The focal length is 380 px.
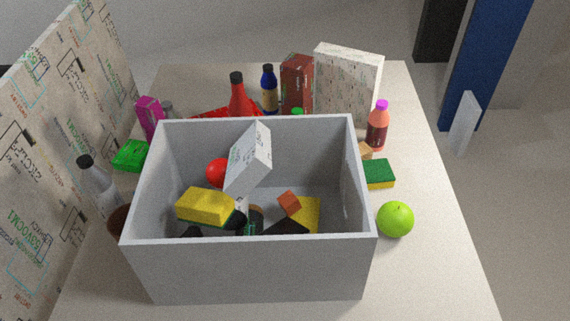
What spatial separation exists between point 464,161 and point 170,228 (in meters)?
1.87

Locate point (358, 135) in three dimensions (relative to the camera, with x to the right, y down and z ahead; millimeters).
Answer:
(205, -68, 1074)

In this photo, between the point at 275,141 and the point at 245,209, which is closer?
the point at 245,209

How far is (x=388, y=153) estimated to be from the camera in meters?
1.02

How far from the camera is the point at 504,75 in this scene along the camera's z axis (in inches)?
91.48

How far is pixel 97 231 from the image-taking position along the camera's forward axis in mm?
874

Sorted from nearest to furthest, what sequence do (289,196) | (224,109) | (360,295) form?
(360,295)
(289,196)
(224,109)

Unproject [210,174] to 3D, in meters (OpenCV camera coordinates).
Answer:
(-0.144, 0.027, 0.747)

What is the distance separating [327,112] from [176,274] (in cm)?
64.3

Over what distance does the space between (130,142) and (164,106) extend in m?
0.16

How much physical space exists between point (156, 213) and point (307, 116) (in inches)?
13.96

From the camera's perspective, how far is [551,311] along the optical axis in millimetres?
1590

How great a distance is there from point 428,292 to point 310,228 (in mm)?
261

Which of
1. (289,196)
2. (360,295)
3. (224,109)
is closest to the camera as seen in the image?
(360,295)

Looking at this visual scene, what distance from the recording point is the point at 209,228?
0.87 metres

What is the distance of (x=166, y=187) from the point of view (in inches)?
31.69

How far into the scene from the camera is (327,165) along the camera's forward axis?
0.90 metres

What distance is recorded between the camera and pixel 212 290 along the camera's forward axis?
70.4cm

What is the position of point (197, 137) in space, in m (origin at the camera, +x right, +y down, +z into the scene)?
(-0.188, -0.049, 0.826)

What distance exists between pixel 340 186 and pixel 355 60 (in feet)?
1.04

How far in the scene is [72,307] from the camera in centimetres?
75.1
